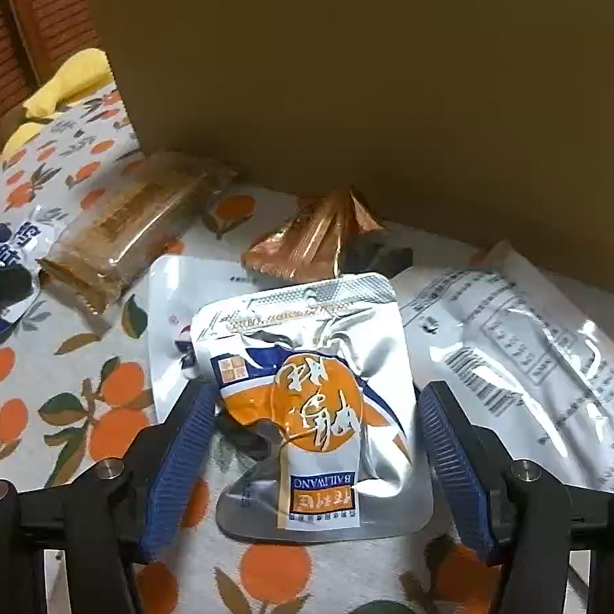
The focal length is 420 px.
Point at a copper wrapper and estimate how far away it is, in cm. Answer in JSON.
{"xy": [306, 250], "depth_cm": 15.4}
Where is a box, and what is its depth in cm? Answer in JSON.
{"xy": [549, 101], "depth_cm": 10.8}
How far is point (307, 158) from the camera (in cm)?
18.5
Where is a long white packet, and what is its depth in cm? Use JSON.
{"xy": [530, 368], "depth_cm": 11.4}
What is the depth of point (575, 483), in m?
0.090
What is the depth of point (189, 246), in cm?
19.3
